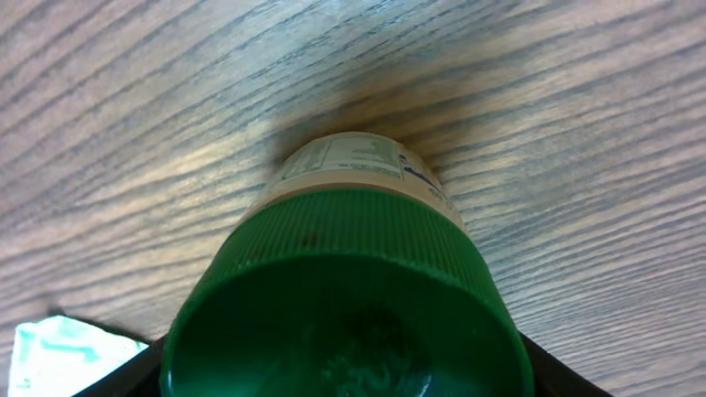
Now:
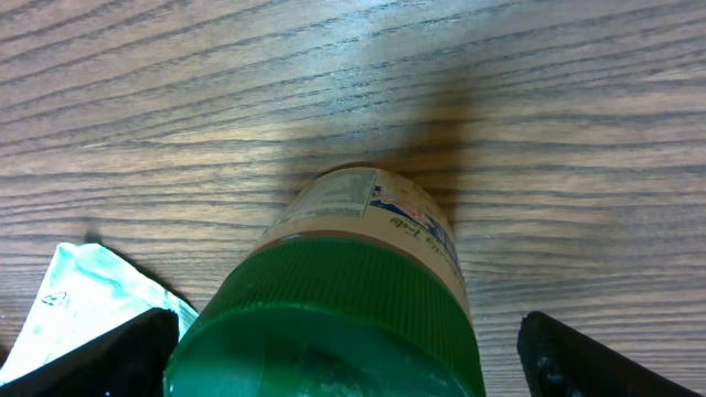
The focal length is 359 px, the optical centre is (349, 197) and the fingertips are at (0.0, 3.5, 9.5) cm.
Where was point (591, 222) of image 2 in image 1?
[506, 166]
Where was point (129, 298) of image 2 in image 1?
[103, 359]
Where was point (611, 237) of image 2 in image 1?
[531, 175]
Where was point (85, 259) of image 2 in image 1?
[50, 334]
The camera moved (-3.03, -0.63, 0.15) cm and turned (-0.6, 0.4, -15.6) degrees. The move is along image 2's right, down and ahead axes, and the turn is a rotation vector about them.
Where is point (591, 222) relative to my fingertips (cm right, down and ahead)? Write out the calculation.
In image 1: (506, 166)
Lens distortion: small
Without the rotation = (506, 166) rotated by (0.6, -0.4, 15.6) degrees = (506, 205)
Disparity in x = 506 − 591 = -85 px
Pixels from centre = 506 − 349 = 157 px
Depth = (focal length × move right − pixels from centre × move ahead) ÷ disparity = (359 × (-3.03) − 157 × 0.15) ÷ (-85) = (-1087.77 − 23.55) ÷ (-85) = -1111.32 ÷ (-85) = 13.1 cm
Right of the camera = (x − centre x) × depth ÷ focal length = (591 − 349) × 13.1 ÷ 359 = 8.8 cm
Down from the camera = (y − centre y) × depth ÷ focal length = (222 − 197) × 13.1 ÷ 359 = 0.9 cm
From the fingertips = (right, down, depth) − fingertips = (8.8, 0.9, 13.1) − (0.0, 3.5, 9.5) = (8.8, -2.6, 3.6) cm
Would the fingertips close on that exact spot? no
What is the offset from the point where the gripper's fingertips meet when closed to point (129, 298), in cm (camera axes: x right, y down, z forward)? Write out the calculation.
In image 1: (103, 359)
Lens distortion: small
Without the rotation = (103, 359) rotated by (0.6, -0.4, 15.6) degrees = (66, 283)
Disparity in x = 66 − 129 = -63 px
Pixels from centre = 66 − 349 = -283 px
Depth = (focal length × move right − pixels from centre × move ahead) ÷ disparity = (359 × (-3.03) − (-283) × 0.15) ÷ (-63) = (-1087.77 − (-42.45)) ÷ (-63) = -1045.32 ÷ (-63) = 16.6 cm
Right of the camera ≈ -10.3 cm
Down from the camera ≈ 4.8 cm
From the fingertips = (right, down, depth) − fingertips = (-10.3, 4.8, 16.6) − (0.0, 3.5, 9.5) = (-10.3, 1.3, 7.1) cm
Would the fingertips close on that exact spot? no
